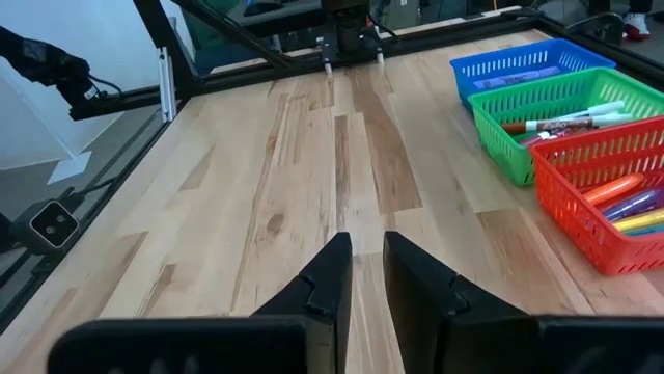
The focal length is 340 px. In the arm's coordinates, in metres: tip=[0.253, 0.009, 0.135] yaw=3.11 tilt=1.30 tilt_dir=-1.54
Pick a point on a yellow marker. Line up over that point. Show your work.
Yellow marker: pixel (648, 218)
Going straight down, the gripper lands: below the image
Gap right in the image ≈ 0.205 m
Gap up in the image ≈ 0.122 m
Image right, in the arm's axes = (cos(yaw), sin(yaw)) = (cos(3.11), sin(3.11)) = (-1.000, 0.032)
Image up, in the arm's axes = (-sin(yaw), cos(yaw)) = (-0.032, -1.000)
Move = gap right × image right + gap up × image up = 0.205 × (-1.000, 0.032) + 0.122 × (-0.032, -1.000) = (-0.209, -0.115) m
Target = tip + move = (0.253, 0.009) + (-0.209, -0.115) = (0.044, -0.106) m
Length of the move = √((-0.209)² + (-0.115)²) = 0.239 m
Already lined up (within 0.02 m)? 0.239 ≥ 0.02, so no
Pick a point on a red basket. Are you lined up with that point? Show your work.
Red basket: pixel (582, 160)
Going straight down, the gripper lands: below the image
Gap right in the image ≈ 0.183 m
Gap up in the image ≈ 0.178 m
Image right, in the arm's axes = (cos(yaw), sin(yaw)) = (cos(3.11), sin(3.11)) = (-1.000, 0.032)
Image up, in the arm's axes = (-sin(yaw), cos(yaw)) = (-0.032, -1.000)
Move = gap right × image right + gap up × image up = 0.183 × (-1.000, 0.032) + 0.178 × (-0.032, -1.000) = (-0.189, -0.172) m
Target = tip + move = (0.253, 0.009) + (-0.189, -0.172) = (0.064, -0.163) m
Length of the move = √((-0.189)² + (-0.172)²) = 0.256 m
Lined up (within 0.02 m)? 0.256 ≥ 0.02, so no
